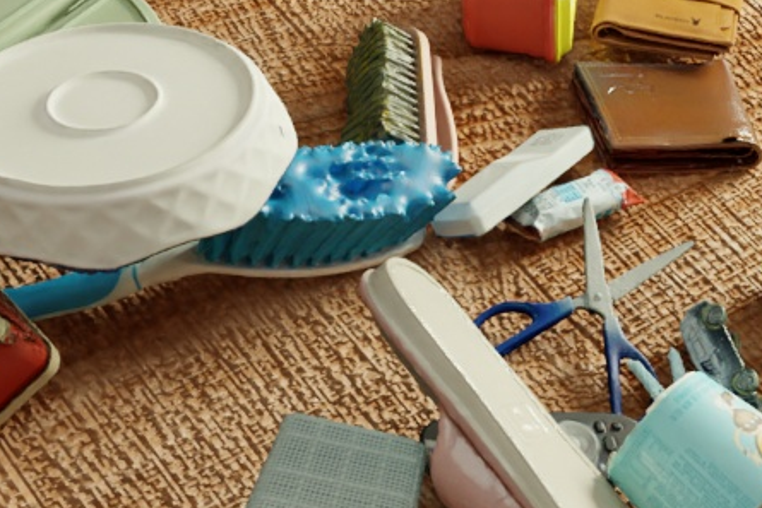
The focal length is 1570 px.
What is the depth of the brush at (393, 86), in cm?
105.3
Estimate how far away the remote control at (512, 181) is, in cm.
103.6
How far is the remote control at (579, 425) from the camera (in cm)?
91.0
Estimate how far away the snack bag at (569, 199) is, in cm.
104.4
